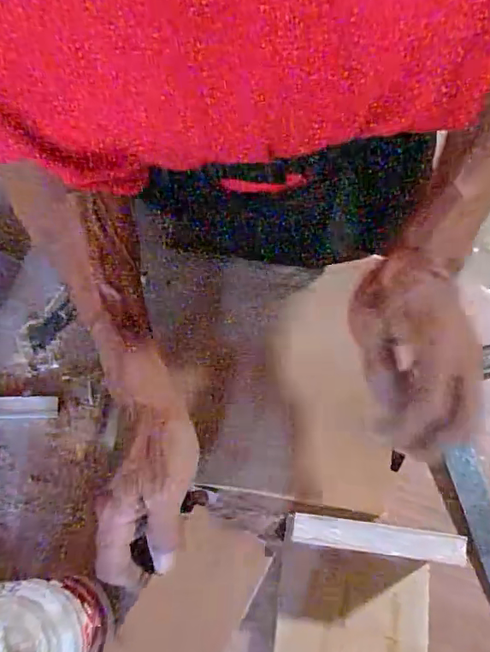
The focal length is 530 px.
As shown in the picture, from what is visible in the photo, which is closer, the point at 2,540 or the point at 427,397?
the point at 427,397

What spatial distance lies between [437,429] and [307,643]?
20.2cm

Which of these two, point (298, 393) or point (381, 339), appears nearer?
point (381, 339)

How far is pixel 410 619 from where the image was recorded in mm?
382

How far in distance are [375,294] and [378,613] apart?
0.784ft

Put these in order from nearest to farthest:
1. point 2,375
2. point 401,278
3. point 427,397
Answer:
point 427,397 < point 401,278 < point 2,375

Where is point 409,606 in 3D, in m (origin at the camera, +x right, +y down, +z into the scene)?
(0.122, 0.209, 0.385)

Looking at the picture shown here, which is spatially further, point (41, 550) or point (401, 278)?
point (41, 550)

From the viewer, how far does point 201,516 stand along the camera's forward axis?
14.34 inches

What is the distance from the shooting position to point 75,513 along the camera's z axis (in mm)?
429

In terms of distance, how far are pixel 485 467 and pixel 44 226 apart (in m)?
0.456

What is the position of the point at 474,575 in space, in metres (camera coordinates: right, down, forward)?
(0.179, 0.195, 0.403)

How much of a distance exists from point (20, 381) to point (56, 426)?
0.053 metres

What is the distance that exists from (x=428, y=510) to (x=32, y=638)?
0.977 ft

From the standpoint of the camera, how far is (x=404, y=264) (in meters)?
0.332

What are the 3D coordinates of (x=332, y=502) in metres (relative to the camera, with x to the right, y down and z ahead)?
(0.068, 0.138, 0.408)

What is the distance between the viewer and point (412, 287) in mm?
320

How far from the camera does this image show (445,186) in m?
0.338

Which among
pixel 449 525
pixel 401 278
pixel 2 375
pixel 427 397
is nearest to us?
pixel 427 397

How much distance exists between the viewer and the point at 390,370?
0.311m

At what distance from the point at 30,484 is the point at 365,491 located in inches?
10.82

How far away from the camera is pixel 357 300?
1.110ft

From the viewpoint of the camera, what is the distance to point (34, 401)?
1.511 feet
